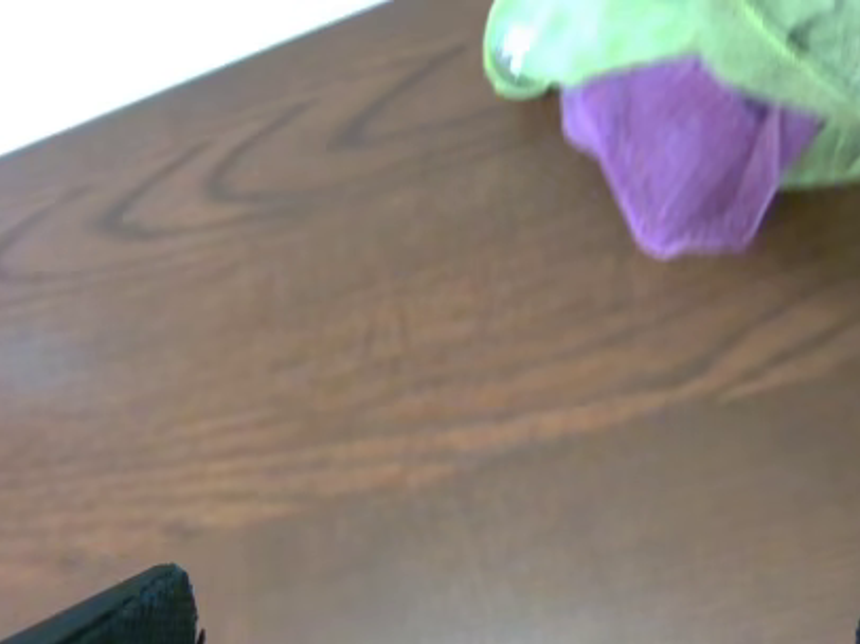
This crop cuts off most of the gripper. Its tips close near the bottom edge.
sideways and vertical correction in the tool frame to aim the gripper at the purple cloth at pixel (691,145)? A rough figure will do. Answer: The alignment correction needed for the purple cloth at pixel (691,145) in the gripper's own frame is 8 centimeters to the right and 3 centimeters up.
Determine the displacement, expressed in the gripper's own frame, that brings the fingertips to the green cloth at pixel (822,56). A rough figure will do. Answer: The hand-frame displacement from the fingertips to the green cloth at pixel (822,56) is 13 centimeters to the right, 8 centimeters up and 26 centimeters forward.
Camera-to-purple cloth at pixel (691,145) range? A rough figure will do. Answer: The camera is separated from the purple cloth at pixel (691,145) by 35 centimeters.
